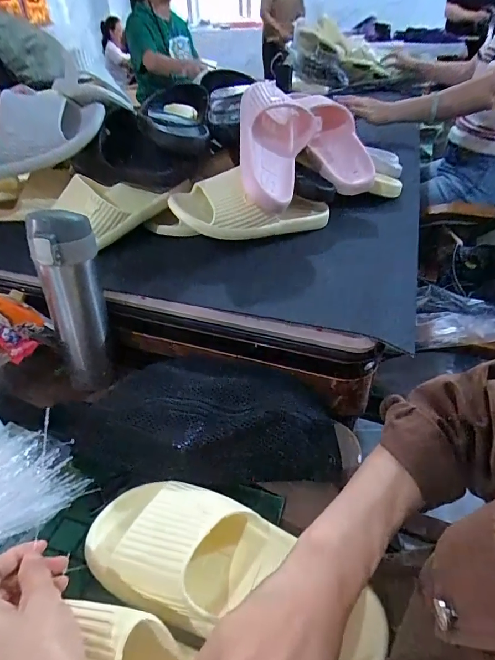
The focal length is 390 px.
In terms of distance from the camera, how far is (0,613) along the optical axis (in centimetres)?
23.8

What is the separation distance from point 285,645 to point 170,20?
2.083m

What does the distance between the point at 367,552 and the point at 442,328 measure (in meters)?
0.470

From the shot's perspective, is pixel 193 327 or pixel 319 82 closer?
pixel 193 327

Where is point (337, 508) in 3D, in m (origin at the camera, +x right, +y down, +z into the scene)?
(0.068, 0.135, 0.292)

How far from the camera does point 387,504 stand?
0.292 m

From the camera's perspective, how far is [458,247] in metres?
0.966

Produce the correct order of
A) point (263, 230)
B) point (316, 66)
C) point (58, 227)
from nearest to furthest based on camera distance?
point (58, 227), point (263, 230), point (316, 66)

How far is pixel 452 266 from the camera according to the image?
0.967 m

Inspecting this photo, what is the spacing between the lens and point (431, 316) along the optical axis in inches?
25.94

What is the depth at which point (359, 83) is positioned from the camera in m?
1.390

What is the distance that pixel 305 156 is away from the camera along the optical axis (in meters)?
0.598

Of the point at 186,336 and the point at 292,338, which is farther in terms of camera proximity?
the point at 186,336

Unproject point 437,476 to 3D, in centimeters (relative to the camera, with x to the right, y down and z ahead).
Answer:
(15.4, 11.9, 31.3)

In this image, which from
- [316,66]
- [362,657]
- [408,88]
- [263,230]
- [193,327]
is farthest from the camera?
[408,88]

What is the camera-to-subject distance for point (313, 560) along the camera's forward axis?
26.3 cm

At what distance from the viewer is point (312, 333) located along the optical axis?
42.5cm

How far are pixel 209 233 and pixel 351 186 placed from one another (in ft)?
0.851

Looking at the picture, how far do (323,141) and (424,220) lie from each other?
19.80 inches

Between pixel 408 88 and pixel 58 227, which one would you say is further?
pixel 408 88

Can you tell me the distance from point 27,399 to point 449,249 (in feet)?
3.166

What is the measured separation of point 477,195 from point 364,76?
1.929ft

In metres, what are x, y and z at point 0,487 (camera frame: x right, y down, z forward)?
(-0.226, 0.144, 0.354)
